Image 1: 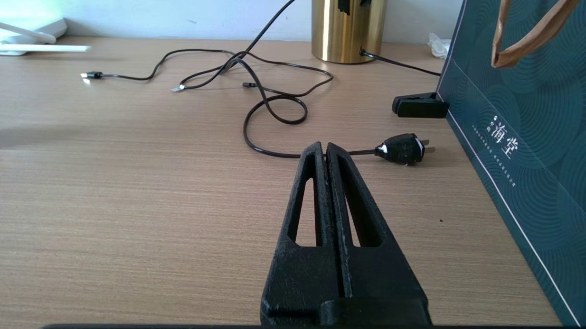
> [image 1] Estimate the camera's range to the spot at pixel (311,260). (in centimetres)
7.6
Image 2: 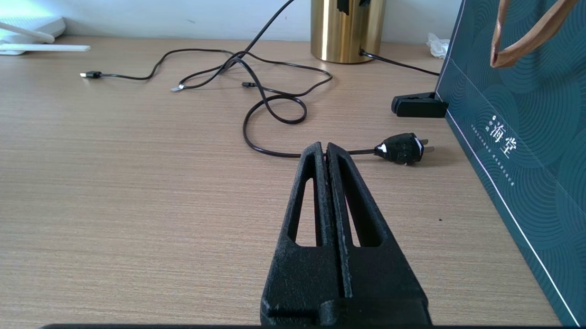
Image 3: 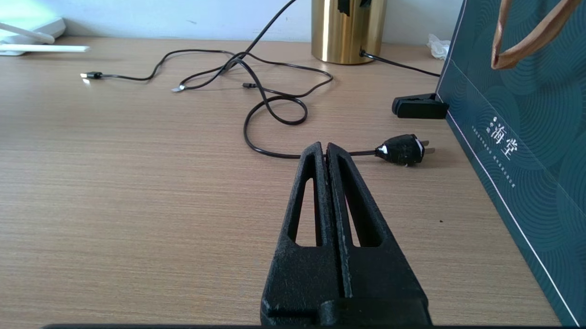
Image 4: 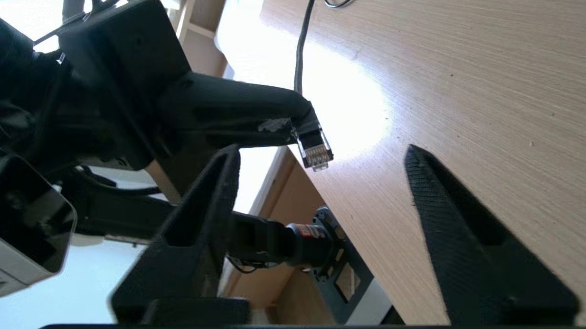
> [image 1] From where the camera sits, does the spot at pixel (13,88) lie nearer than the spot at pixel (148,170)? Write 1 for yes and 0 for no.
0
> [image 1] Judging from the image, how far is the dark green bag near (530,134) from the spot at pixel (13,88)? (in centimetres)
61.9
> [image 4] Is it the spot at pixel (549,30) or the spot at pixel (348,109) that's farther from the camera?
spot at pixel (348,109)
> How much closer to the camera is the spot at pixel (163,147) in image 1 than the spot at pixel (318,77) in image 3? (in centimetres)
13.2
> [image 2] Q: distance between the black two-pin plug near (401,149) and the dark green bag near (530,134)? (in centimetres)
10.0
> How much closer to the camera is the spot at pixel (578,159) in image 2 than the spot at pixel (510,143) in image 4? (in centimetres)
9.9
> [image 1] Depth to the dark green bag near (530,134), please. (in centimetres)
22.1
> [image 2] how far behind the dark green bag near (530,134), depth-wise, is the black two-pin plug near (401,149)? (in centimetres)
6.9
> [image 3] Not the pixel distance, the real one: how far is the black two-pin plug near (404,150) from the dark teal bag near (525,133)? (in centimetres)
9.6
